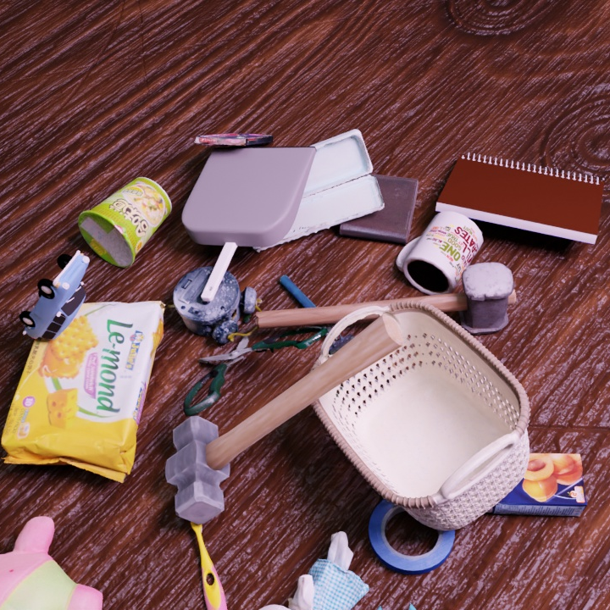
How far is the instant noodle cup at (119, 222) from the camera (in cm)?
111.4
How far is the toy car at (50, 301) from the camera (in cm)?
93.1
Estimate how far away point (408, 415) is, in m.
0.772
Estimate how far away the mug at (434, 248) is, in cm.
104.9
